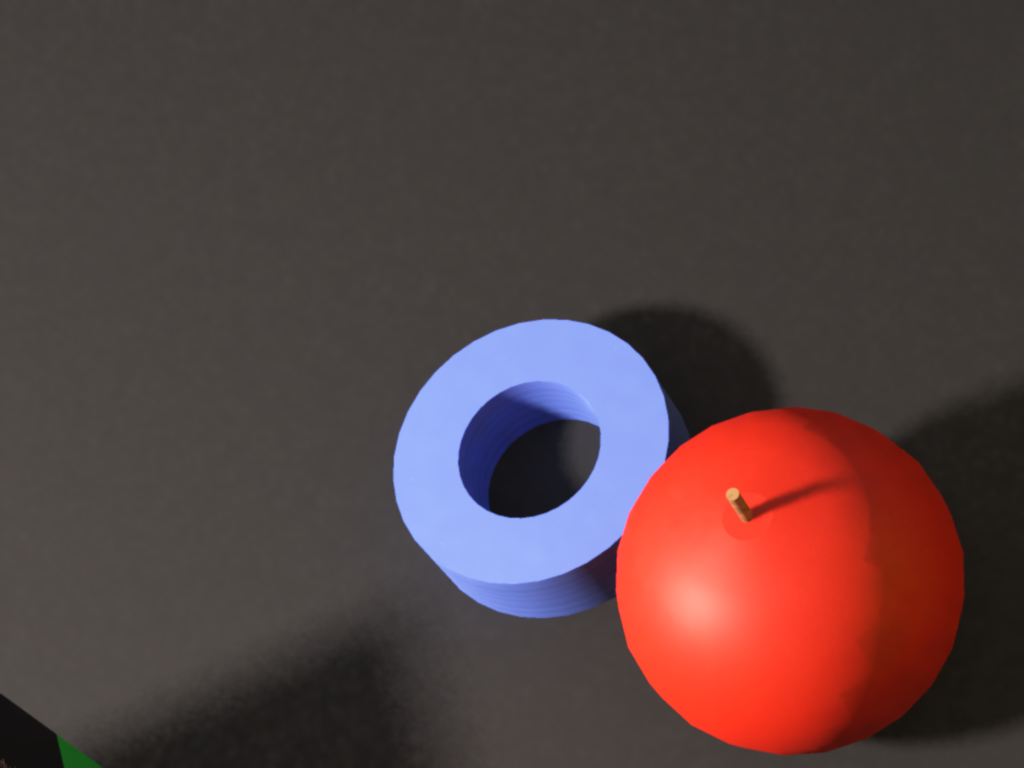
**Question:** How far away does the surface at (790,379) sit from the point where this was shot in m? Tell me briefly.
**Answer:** Roughly 0.62m from the viewpoint.

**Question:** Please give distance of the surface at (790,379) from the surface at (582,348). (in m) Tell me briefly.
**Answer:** approx 0.05m

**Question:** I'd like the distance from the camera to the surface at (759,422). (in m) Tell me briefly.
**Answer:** Estimated at 0.55m.

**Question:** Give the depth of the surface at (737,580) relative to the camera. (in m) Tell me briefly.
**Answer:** 0.53m.

